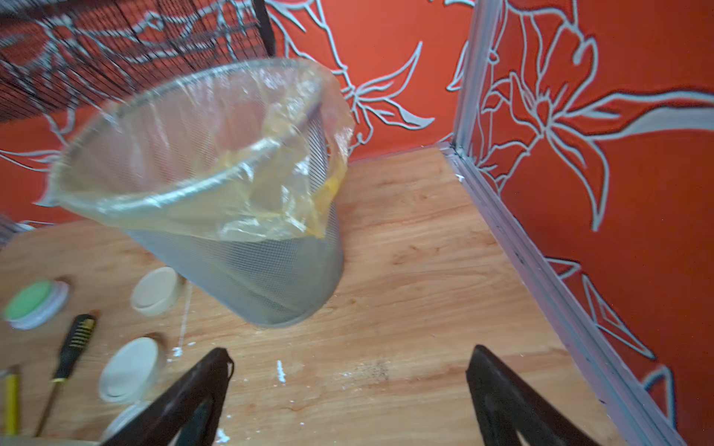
Question: Estimate the distance between the camera and the lined grey bin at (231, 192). Use centimeters. Digits only.
Answer: 18.1

Question: How far left/right must the TCP travel to sit in line with the lined grey bin (centimeters)?
Answer: left: 8.7

Question: Vertical offset of the lined grey bin w.r.t. gripper axis, end-effector frame. Use centimeters.
Answer: up: 2.2

